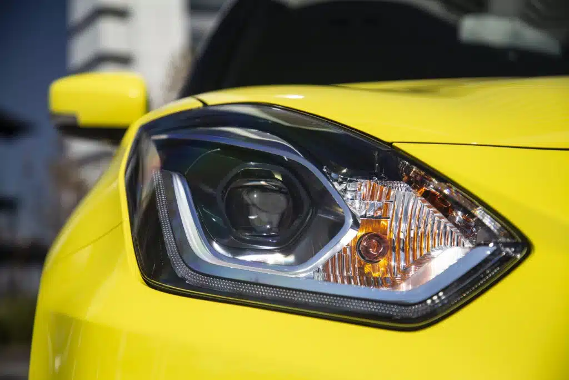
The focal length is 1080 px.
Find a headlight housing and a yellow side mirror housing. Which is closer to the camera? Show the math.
Headlight housing: pixel (305, 218), depth ≈ 128.6 cm
Yellow side mirror housing: pixel (98, 104), depth ≈ 203.5 cm
Depths: 128.6 < 203.5
Closer to the camera: headlight housing
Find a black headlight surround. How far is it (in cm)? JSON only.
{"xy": [265, 292], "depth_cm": 123.4}
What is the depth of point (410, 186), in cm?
126.9
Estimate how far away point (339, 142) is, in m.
1.299
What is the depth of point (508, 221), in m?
1.209
